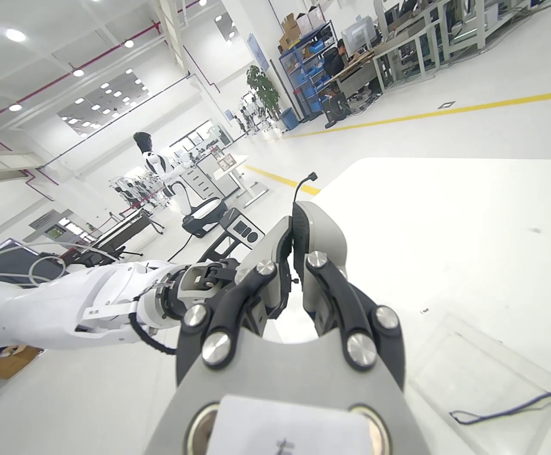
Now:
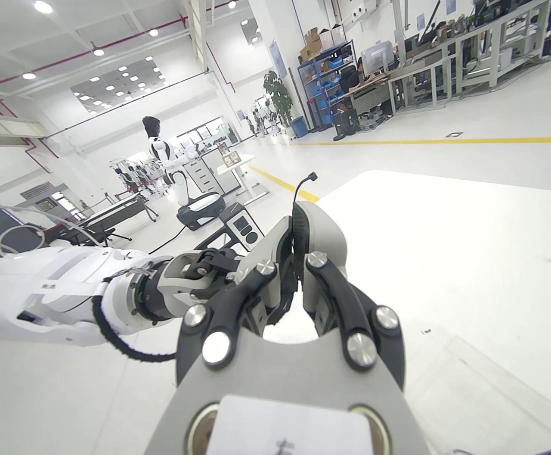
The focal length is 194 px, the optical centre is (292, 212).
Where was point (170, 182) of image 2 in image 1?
[170, 194]
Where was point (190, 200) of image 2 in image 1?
[192, 208]
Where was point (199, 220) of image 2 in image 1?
[204, 227]
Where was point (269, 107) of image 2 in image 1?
[256, 103]
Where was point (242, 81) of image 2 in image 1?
[225, 80]
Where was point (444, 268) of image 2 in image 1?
[437, 249]
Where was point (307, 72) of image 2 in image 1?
[289, 61]
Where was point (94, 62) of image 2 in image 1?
[76, 83]
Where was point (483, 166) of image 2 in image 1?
[478, 134]
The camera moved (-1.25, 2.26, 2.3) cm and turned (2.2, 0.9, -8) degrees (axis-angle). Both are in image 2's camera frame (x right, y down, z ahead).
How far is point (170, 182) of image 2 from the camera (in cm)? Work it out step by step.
In image 1: (170, 194)
Lens distortion: small
Without the rotation = (170, 194) rotated by (-2.2, -0.9, 8) degrees = (169, 184)
Shift in y = 184 - 182 = 2 px, too small to triangulate
Depth ≈ 278.5 cm
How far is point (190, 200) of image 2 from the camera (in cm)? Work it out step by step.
In image 1: (192, 208)
Lens distortion: small
Without the rotation = (192, 208) rotated by (-2.2, -0.9, 8) degrees = (189, 201)
Shift in x = 189 - 190 = -1 px, too small to triangulate
Depth ≈ 287.1 cm
